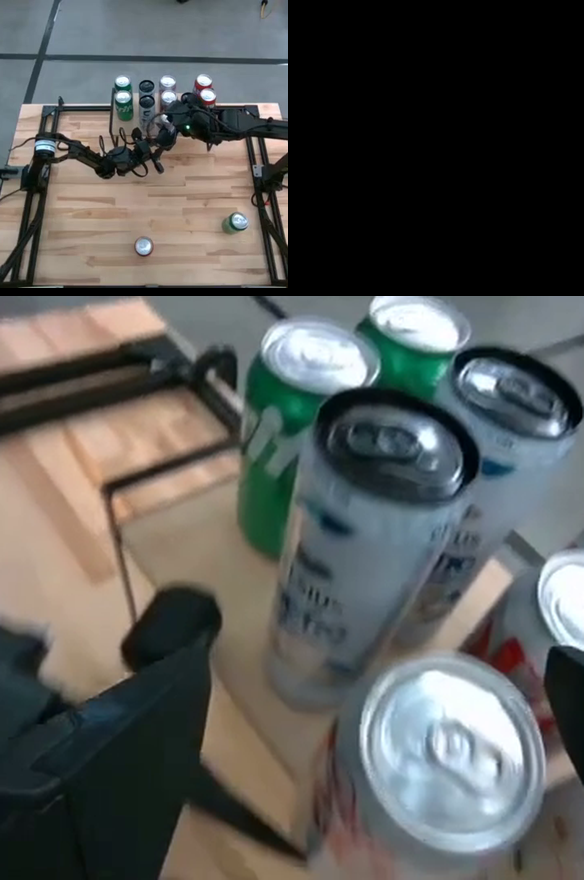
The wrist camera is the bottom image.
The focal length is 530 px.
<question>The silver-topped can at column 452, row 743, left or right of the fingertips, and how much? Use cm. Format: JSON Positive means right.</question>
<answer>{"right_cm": 2.0}</answer>
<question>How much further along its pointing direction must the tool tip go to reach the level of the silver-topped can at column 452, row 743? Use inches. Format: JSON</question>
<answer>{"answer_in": 1.1}</answer>
